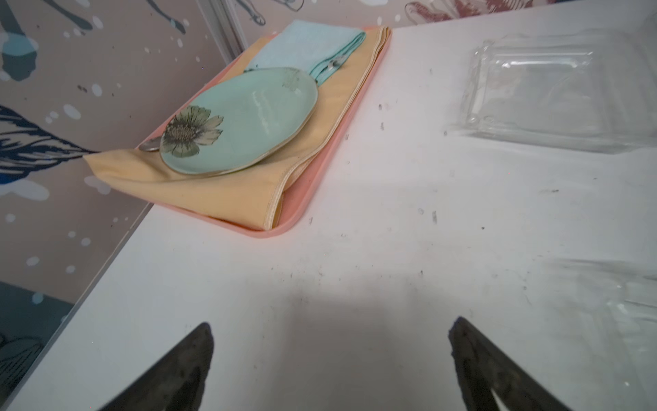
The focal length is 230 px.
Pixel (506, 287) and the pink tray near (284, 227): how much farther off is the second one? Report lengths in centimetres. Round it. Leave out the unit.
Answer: 5
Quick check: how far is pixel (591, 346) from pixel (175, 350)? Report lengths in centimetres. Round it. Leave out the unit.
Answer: 19
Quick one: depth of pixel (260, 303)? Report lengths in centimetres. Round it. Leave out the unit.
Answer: 17
